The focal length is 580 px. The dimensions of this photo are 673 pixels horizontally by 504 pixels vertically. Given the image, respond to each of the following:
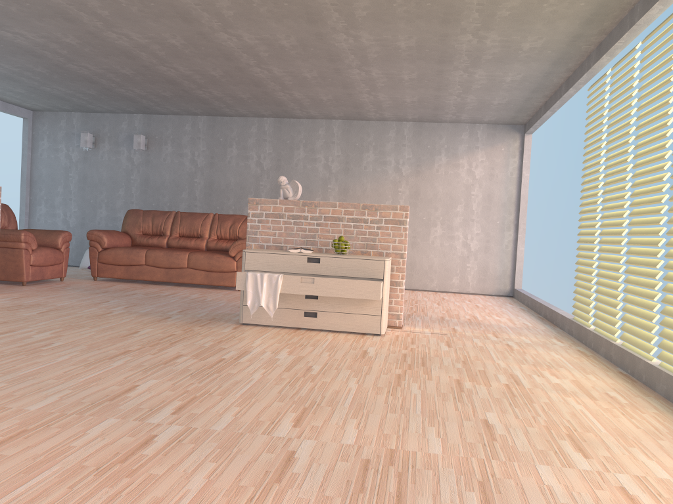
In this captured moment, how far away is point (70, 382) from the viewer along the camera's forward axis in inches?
111

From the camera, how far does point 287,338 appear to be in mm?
4243

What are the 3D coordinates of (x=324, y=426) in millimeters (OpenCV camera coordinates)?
(-50, 715, 2378)

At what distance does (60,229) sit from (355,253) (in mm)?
6345

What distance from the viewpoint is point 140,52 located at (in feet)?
19.0

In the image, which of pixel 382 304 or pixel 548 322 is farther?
pixel 548 322

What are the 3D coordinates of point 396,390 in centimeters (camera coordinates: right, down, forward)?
(31, 71, 299)

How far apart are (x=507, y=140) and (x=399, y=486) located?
7260 mm

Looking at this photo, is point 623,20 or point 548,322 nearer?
point 623,20

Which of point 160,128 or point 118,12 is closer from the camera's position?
point 118,12

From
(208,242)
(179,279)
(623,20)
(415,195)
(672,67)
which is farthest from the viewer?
(415,195)

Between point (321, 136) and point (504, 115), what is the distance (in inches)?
104

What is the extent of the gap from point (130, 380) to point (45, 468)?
1074 millimetres

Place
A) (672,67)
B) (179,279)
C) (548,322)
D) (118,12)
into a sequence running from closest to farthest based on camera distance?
1. (672,67)
2. (118,12)
3. (548,322)
4. (179,279)

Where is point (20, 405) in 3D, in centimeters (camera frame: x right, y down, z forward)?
(-132, 64, 243)

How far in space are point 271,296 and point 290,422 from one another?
2.10m

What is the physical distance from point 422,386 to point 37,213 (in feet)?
27.4

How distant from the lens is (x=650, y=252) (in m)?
3.55

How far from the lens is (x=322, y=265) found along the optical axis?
4.61m

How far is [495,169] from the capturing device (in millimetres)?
8380

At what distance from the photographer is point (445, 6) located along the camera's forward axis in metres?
4.22

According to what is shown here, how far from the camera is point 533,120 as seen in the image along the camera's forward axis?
764cm

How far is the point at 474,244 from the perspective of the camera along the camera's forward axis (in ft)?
27.7
